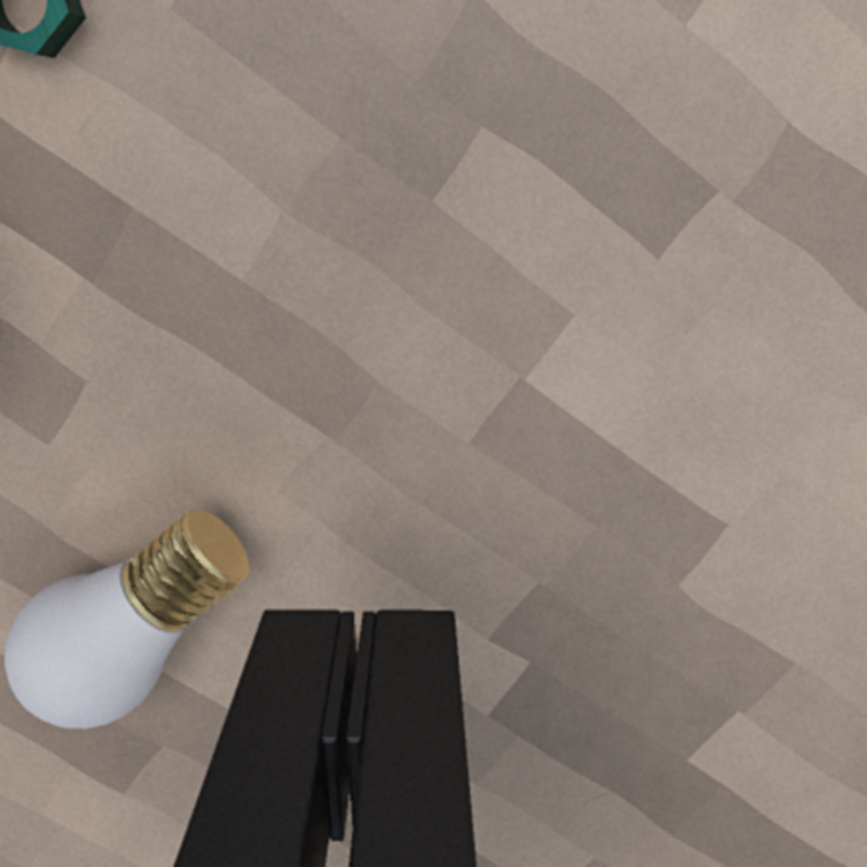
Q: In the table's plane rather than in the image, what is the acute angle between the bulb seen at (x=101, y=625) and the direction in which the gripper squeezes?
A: around 40°
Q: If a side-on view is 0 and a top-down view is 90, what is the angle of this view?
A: around 72°
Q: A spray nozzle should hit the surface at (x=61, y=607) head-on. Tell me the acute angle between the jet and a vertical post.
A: around 63°
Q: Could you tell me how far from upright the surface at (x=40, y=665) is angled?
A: around 66°
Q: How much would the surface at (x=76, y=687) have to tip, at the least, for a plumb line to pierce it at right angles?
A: around 13°
